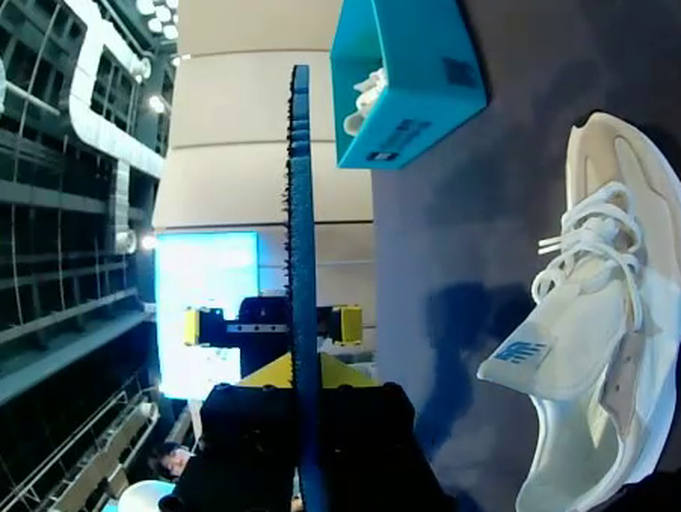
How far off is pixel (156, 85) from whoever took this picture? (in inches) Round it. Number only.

194

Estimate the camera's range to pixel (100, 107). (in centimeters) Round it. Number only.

404

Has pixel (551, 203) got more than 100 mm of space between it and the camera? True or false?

True.

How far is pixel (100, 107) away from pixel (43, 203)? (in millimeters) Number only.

2042

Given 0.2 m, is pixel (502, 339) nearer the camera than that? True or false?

False.

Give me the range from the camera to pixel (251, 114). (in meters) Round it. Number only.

2.09

